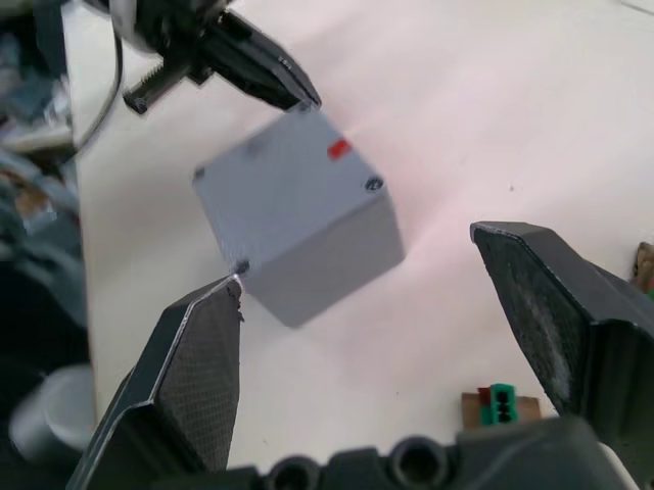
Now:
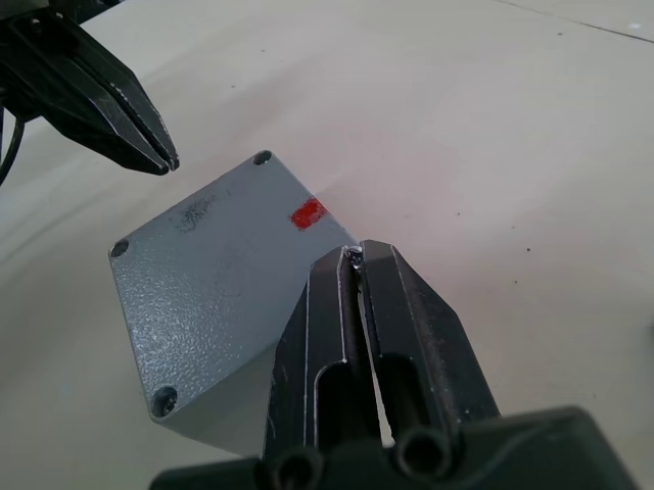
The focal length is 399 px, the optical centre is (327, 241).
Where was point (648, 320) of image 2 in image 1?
[610, 254]
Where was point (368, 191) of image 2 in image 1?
[402, 146]
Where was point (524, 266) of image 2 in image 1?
[521, 210]
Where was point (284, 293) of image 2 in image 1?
[336, 209]
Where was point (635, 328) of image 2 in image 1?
[598, 259]
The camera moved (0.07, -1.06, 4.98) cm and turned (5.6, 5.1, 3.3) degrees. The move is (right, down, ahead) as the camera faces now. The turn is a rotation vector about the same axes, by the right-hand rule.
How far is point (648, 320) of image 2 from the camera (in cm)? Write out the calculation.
In image 1: (610, 254)
Lens distortion: small
With the camera's turn undone = (610, 254) rotated by (-5.6, -5.1, -3.3) degrees = (562, 277)
Parallax in x = 562 − 648 = -86 px
Pixels from centre = 562 − 327 = 235 px
Depth = (focal length × move right − pixels from centre × move ahead) / parallax = (399 × 0.07 − 235 × 4.98) / (-86) = (27.93 − 1170.3) / (-86) = -1142.37 / (-86) = 13.3 cm
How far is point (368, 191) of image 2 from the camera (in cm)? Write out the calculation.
In image 1: (402, 146)
Lens distortion: small
With the camera's turn undone = (402, 146) rotated by (-5.6, -5.1, -3.3) degrees = (360, 184)
Parallax in x = 360 − 368 = -8 px, too small to triangulate
Estimated depth ≈ 19.0 cm
